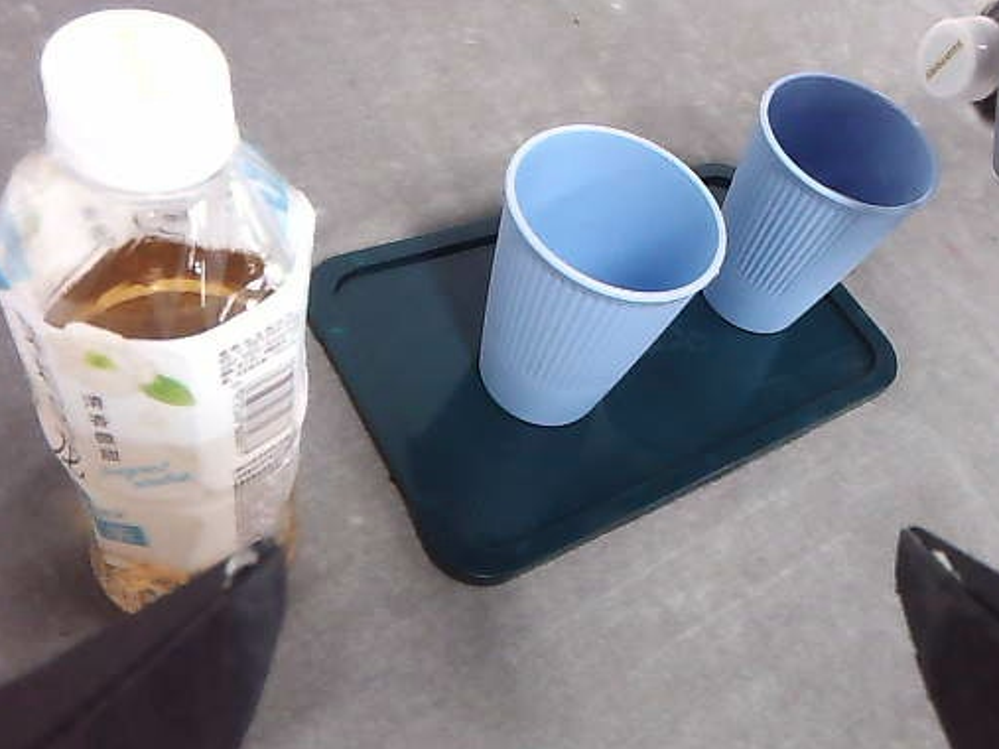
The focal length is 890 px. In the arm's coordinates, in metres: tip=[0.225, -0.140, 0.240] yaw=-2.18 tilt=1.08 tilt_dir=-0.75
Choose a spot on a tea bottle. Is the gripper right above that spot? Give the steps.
Tea bottle: at (156, 304)
Spot straight below the gripper: below the image
Gap right in the image ≈ -0.079 m
Gap up in the image ≈ 0.062 m
Image right, in the arm's axes = (cos(yaw), sin(yaw)) = (cos(-2.18), sin(-2.18)) = (-0.572, -0.820)
Image up, in the arm's axes = (-sin(yaw), cos(yaw)) = (0.820, -0.572)
Move = gap right · image right + gap up · image up = -0.079 · (-0.572, -0.820) + 0.062 · (0.820, -0.572) = (0.096, 0.029) m
Goal = tip + move = (0.225, -0.140) + (0.096, 0.029) = (0.321, -0.111) m
Distance to move = √(0.096² + 0.029²) = 0.100 m
Lined up (within 0.02 m)? 0.100 ≥ 0.02, so no
